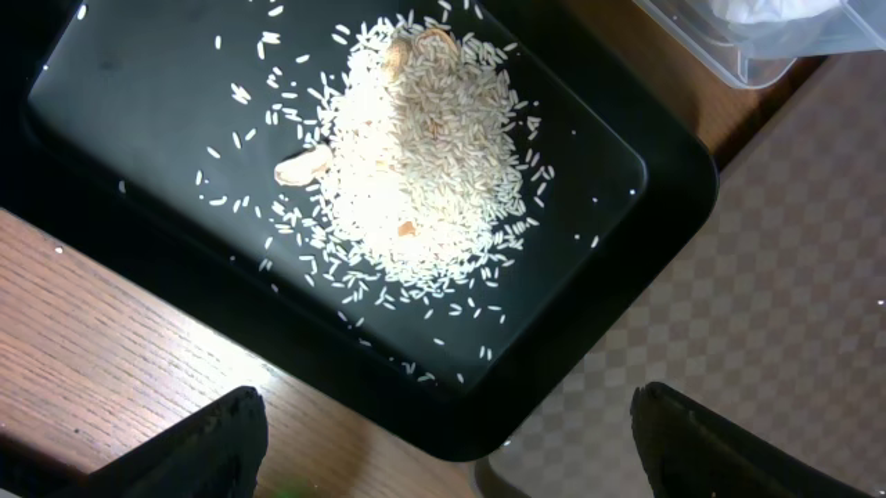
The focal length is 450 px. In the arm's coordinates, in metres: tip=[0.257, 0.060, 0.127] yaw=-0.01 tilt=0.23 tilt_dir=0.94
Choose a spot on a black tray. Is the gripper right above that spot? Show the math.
Black tray: at (130, 108)
Where the gripper would land: (408, 246)
Gap right in the picture: about -0.120 m
Gap up in the picture: about 0.064 m
Picture right, in the arm's axes = (cos(yaw), sin(yaw)) = (cos(-0.01), sin(-0.01)) = (1.000, -0.010)
Picture up, in the arm's axes = (-sin(yaw), cos(yaw)) = (0.010, 1.000)
Move = gap right * picture right + gap up * picture up = -0.120 * (1.000, -0.010) + 0.064 * (0.010, 1.000) = (-0.119, 0.065) m
New position = tip + move = (0.257, 0.060) + (-0.119, 0.065) = (0.138, 0.125) m
Distance to move = sqrt((-0.119)^2 + 0.065^2) = 0.136 m
Lined up (within 0.02 m)? 0.136 >= 0.02, so no
